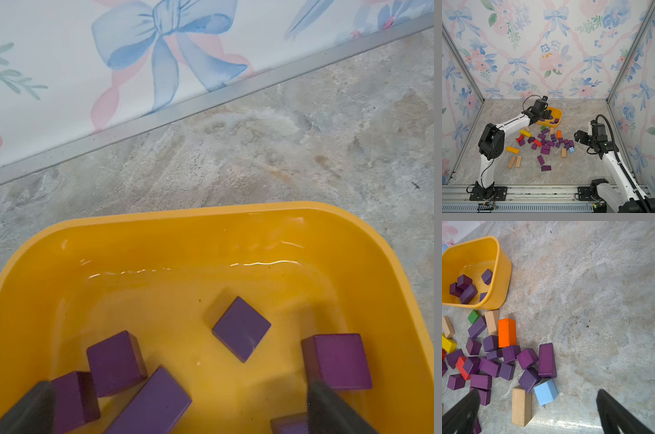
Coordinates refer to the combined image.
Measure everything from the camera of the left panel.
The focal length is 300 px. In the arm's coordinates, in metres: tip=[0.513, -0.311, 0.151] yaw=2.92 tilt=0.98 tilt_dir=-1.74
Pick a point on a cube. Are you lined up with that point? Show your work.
Cube: pixel (242, 328)
Going straight down, the gripper lands at: (198, 395)
Gap right in the picture: about 0.031 m
Gap up in the picture: about 0.038 m
Picture right, in the arm's axes = (cos(yaw), sin(yaw)) = (cos(2.92), sin(2.92)) = (-0.976, 0.220)
Picture up, in the arm's axes = (-sin(yaw), cos(yaw)) = (-0.220, -0.976)
Move = gap right * picture right + gap up * picture up = 0.031 * (-0.976, 0.220) + 0.038 * (-0.220, -0.976) = (-0.039, -0.030) m
Target = tip + move = (0.513, -0.311) + (-0.039, -0.030) = (0.474, -0.341) m
Length of the move = sqrt((-0.039)^2 + (-0.030)^2) = 0.049 m
Lined up (within 0.02 m)? 0.049 >= 0.02, so no
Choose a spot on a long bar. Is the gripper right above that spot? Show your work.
Long bar: pixel (142, 422)
Going straight down, the gripper lands at: (198, 395)
Gap right in the picture: about -0.034 m
Gap up in the picture: about -0.014 m
Picture right, in the arm's axes = (cos(yaw), sin(yaw)) = (cos(2.92), sin(2.92)) = (-0.976, 0.220)
Picture up, in the arm's axes = (-sin(yaw), cos(yaw)) = (-0.220, -0.976)
Move = gap right * picture right + gap up * picture up = -0.034 * (-0.976, 0.220) + (-0.014) * (-0.220, -0.976) = (0.036, 0.006) m
Target = tip + move = (0.513, -0.311) + (0.036, 0.006) = (0.549, -0.305) m
Length of the move = sqrt(0.036^2 + 0.006^2) = 0.036 m
Lined up (within 0.02 m)? 0.036 >= 0.02, so no
